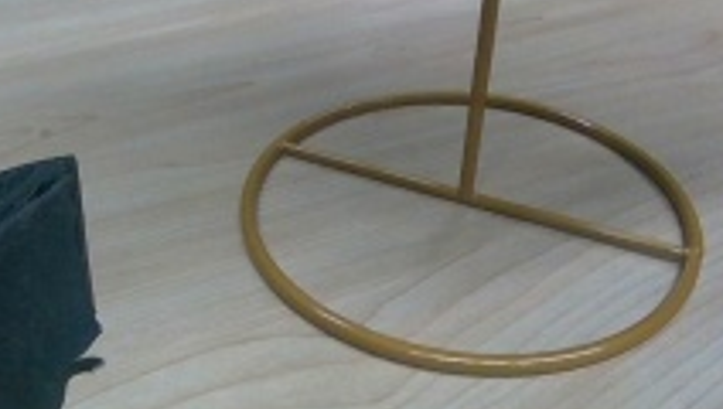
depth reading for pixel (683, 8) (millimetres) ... 428
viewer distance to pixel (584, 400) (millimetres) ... 196
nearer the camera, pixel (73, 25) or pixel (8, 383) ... pixel (8, 383)
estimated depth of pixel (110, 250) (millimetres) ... 242
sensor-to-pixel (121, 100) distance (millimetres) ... 324
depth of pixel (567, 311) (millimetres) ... 222
